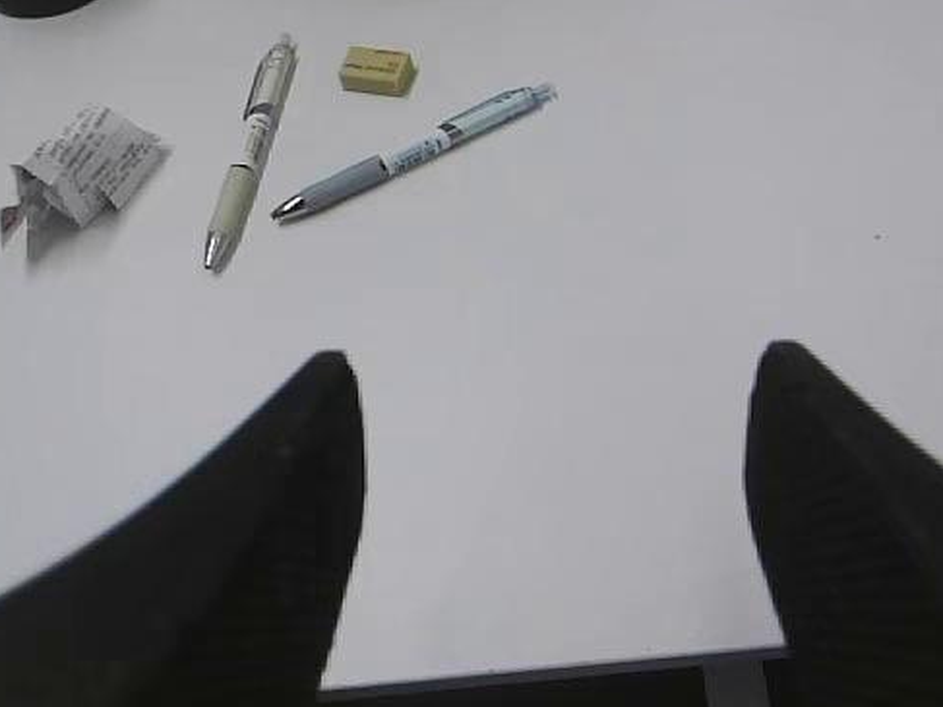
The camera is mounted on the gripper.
**Question:** Would a 700 mm advance along the gripper axis move the fingertips beyond the level of the yellow eraser block located at <380, 72>? True or false?
**Answer:** True

**Question:** Could you check if the white pen located at <273, 78> is to the left or right of the pale blue pen located at <514, 103> in this image?
**Answer:** Left

**Question:** Which lateral direction increases the gripper's distance from the yellow eraser block located at <380, 72>?
**Answer:** Right

